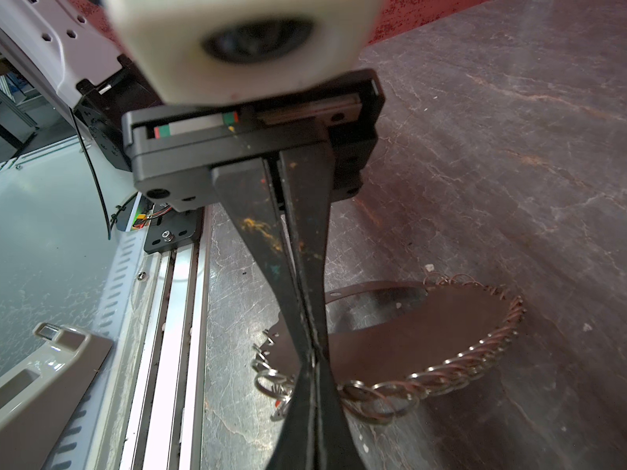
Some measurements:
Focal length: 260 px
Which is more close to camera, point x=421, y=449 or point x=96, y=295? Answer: Point x=421, y=449
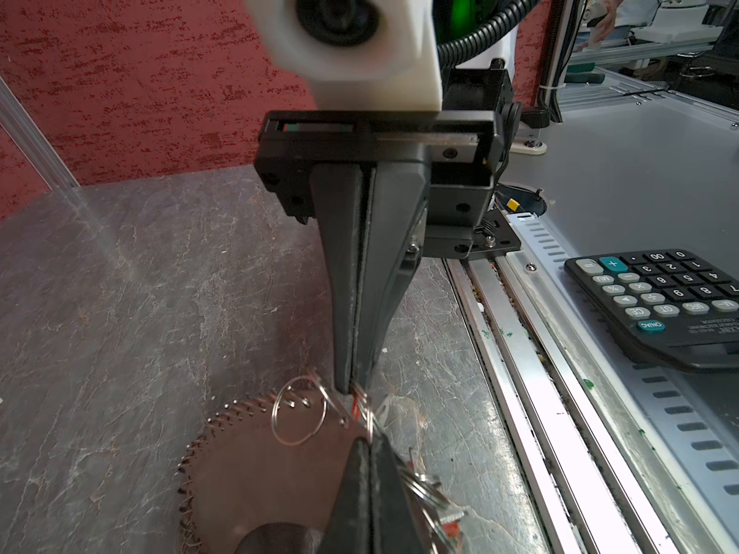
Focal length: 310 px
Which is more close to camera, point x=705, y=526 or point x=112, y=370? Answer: Point x=705, y=526
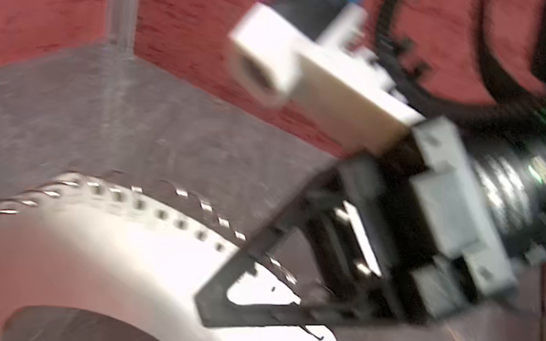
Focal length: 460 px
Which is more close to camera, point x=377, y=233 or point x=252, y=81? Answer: Point x=377, y=233
